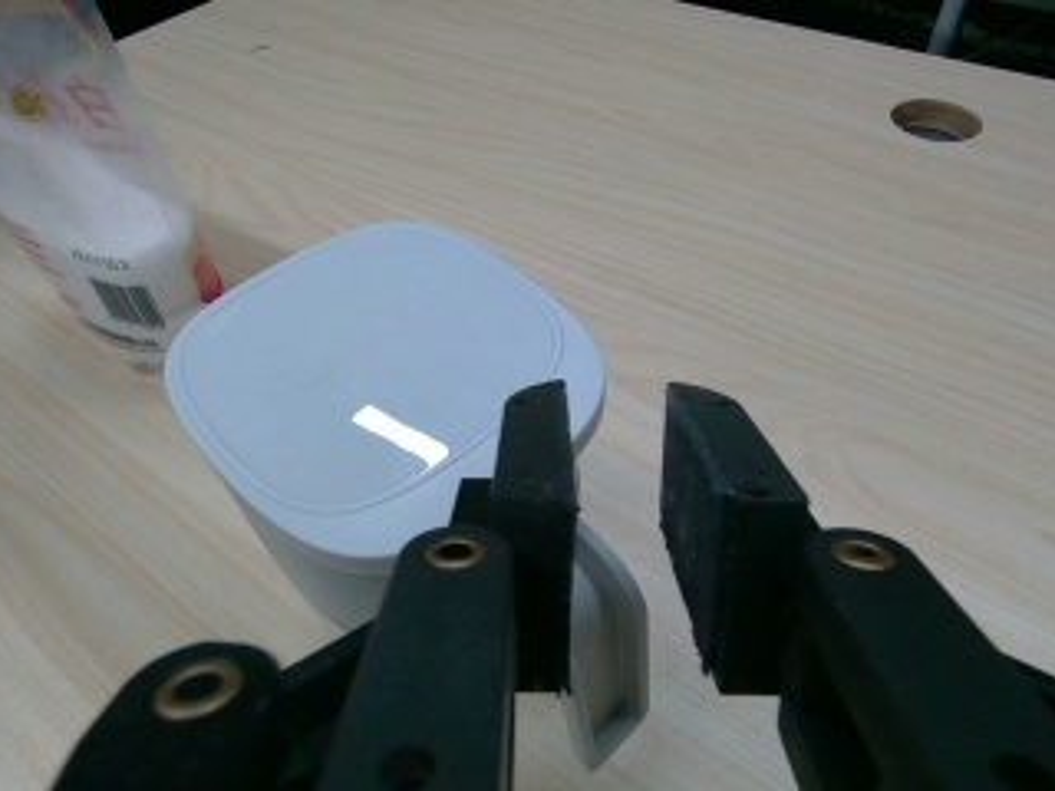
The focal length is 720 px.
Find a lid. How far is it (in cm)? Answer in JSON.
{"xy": [351, 364], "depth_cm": 14.5}
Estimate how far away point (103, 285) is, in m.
0.26
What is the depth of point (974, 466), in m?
0.26
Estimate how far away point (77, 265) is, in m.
0.26
